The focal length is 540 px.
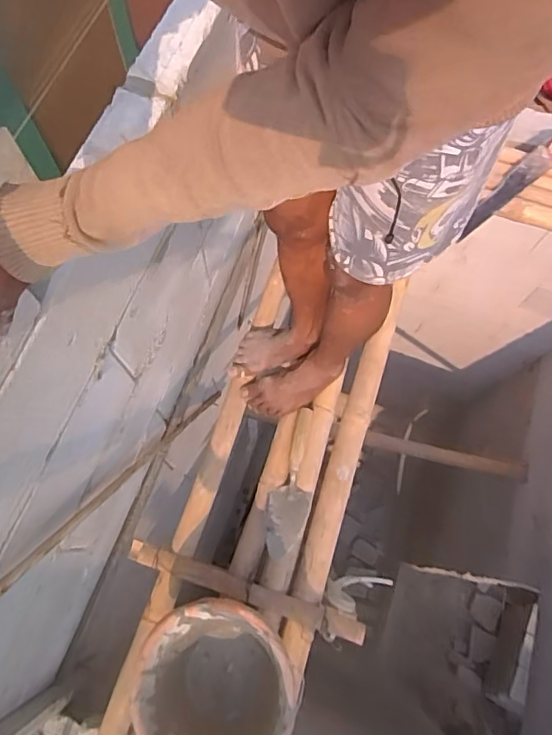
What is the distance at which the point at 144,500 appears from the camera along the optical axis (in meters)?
1.391

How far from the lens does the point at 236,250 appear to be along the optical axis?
1383 millimetres

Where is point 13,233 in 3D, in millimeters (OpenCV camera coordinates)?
(-185, -95, 363)

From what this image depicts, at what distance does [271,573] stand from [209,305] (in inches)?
23.78

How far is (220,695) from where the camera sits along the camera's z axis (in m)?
1.013

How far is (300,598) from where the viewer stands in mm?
1100

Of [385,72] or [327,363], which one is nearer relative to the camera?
[385,72]

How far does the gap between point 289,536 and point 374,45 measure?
0.969m

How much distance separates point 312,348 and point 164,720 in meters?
0.687

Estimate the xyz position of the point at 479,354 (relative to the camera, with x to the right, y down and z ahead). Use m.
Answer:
(0.976, -0.082, 2.689)

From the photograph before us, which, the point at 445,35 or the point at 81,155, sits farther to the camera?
the point at 81,155

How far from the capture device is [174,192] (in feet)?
1.172

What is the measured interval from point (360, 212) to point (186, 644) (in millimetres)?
818

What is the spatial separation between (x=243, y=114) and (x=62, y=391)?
49.5 centimetres

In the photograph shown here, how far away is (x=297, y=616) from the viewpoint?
1073mm

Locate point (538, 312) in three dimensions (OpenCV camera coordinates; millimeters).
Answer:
(1044, -236, 2217)

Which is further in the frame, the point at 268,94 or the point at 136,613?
the point at 136,613

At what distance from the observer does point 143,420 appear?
108.4cm

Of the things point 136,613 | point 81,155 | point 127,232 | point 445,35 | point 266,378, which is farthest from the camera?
point 136,613

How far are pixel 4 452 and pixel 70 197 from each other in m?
0.378

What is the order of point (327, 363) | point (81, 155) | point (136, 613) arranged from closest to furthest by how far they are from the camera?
point (81, 155)
point (327, 363)
point (136, 613)

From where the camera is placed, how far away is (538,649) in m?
1.964

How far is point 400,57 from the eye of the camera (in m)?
0.252
